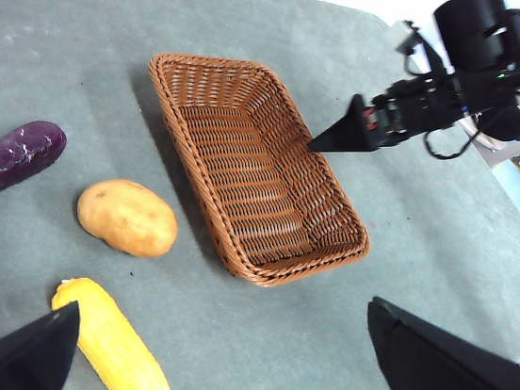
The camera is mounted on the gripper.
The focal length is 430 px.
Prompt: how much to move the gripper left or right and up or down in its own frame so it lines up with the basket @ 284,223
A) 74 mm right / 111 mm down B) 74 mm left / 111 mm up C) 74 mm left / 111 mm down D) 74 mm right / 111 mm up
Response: A) 74 mm right / 111 mm down

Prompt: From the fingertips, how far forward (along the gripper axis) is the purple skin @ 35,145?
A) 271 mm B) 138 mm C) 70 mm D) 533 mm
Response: A) 271 mm

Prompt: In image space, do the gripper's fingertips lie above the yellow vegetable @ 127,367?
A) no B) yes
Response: B) yes

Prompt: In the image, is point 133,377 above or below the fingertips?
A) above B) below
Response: B) below

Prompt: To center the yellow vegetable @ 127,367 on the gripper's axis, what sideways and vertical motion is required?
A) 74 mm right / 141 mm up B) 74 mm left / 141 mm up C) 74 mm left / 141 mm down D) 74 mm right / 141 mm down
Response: C) 74 mm left / 141 mm down

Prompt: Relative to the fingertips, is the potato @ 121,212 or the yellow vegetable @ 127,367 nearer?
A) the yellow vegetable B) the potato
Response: A) the yellow vegetable

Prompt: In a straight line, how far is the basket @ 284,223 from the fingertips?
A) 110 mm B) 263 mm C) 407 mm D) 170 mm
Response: C) 407 mm

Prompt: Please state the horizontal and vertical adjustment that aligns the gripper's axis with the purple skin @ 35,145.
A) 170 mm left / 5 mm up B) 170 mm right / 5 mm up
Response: A) 170 mm left / 5 mm up

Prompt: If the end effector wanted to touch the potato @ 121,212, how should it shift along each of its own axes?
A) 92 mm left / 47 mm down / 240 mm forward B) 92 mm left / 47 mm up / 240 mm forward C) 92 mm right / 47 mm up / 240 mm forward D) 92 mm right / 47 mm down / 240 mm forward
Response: A) 92 mm left / 47 mm down / 240 mm forward

